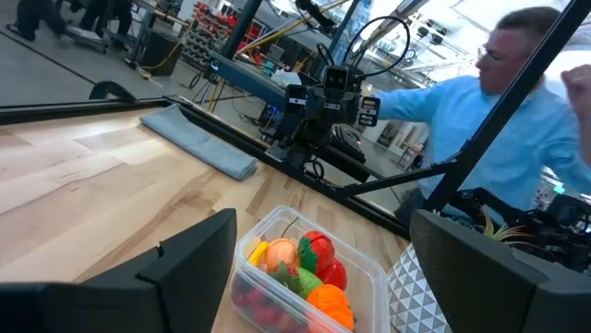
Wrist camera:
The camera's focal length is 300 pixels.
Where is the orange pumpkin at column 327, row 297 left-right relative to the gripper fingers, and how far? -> right by 1.9 centimetres
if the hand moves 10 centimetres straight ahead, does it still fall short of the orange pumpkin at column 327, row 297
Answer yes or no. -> yes
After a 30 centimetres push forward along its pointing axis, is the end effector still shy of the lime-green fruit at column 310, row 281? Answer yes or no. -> no
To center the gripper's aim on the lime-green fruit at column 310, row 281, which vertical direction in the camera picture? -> down
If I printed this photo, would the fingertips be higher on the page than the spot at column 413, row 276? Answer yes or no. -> yes
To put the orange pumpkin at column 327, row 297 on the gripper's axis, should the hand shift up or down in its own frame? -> down
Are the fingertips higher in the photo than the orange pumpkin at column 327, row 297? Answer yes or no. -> yes
